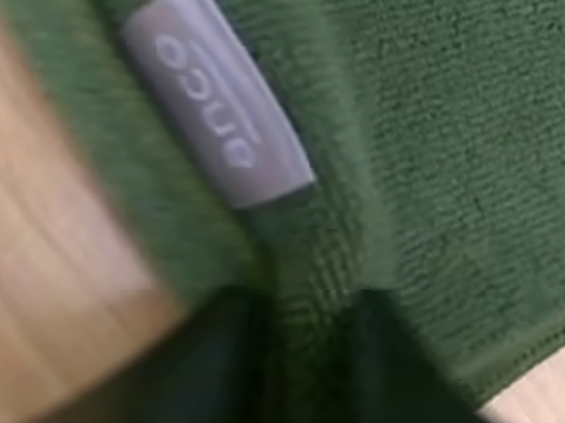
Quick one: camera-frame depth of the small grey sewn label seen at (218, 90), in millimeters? 114
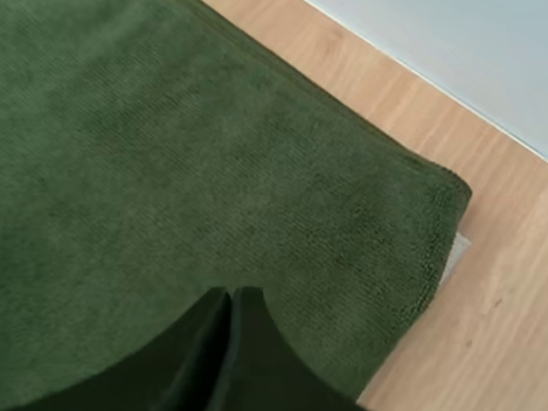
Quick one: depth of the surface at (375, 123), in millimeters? 231
